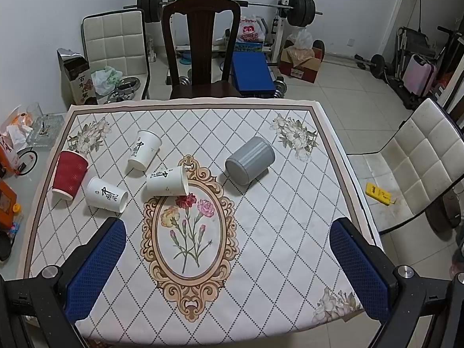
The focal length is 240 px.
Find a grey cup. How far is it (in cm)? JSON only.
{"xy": [257, 154], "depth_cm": 57.0}
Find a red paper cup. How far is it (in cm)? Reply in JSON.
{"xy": [72, 167], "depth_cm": 52.4}
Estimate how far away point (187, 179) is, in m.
0.60
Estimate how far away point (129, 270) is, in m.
0.44
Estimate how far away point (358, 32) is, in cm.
236.0
